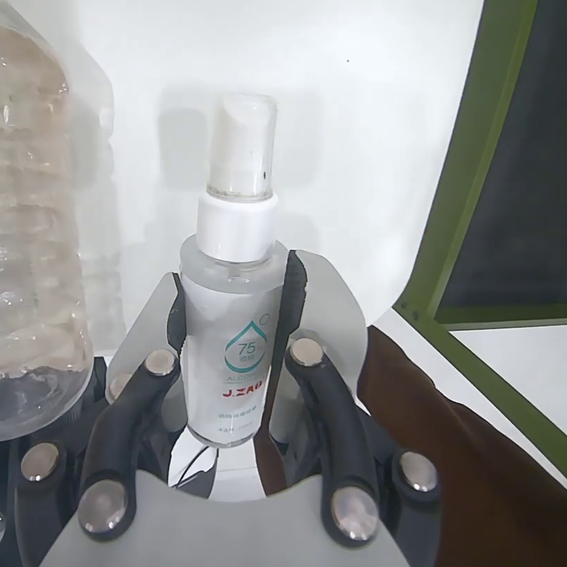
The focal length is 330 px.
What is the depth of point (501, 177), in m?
0.365
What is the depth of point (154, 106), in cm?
13.4
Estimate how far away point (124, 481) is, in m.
0.062
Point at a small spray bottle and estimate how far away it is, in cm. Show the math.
Pixel: (232, 264)
Edge pixels: (180, 270), (284, 270)
Apparent span = 284 - 180 = 104 px
Physical span: about 3.5 cm
Depth = focal length * physical span / apparent span = 330 * 3.5 / 104 = 11.1 cm
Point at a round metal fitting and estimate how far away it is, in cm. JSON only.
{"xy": [40, 460], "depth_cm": 7.0}
